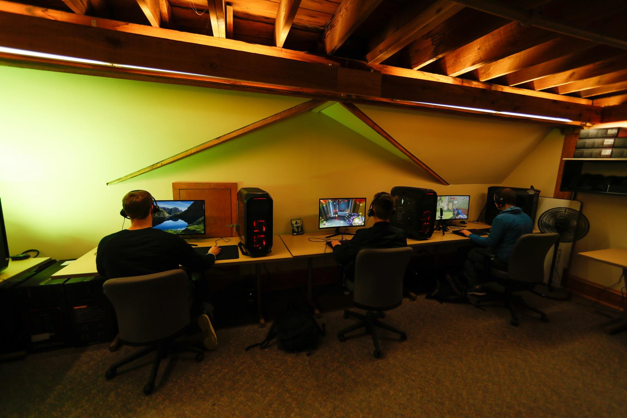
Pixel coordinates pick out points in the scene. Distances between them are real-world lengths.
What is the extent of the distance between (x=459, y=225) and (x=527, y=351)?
1765 mm

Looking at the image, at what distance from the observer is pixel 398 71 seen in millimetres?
2227

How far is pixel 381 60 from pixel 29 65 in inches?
103

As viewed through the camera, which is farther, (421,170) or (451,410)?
(421,170)

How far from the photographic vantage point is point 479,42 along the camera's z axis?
6.28ft

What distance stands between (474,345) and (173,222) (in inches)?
117

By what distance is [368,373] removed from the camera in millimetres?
1928

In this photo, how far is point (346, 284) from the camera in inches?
90.0

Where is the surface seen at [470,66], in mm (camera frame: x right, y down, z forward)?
(1263, -1147, 2055)

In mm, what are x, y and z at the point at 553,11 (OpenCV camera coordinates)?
(1360, -1116, 1449)

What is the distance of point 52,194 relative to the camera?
7.67ft

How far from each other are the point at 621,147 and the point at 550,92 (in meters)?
0.91

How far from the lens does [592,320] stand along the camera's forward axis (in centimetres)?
266

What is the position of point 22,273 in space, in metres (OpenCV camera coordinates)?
(-2.28, 0.51, 2.00)

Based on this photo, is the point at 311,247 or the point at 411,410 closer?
the point at 411,410

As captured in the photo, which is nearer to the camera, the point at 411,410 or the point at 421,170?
the point at 411,410

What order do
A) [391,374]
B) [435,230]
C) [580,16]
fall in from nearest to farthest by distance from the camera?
[580,16]
[391,374]
[435,230]

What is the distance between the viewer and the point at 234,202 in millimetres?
2846

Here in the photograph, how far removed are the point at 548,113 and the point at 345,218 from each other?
7.88 ft

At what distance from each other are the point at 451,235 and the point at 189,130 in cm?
311

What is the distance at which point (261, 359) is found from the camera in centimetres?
204

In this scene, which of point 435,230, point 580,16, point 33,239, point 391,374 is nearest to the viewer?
point 580,16

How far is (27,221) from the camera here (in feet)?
7.66
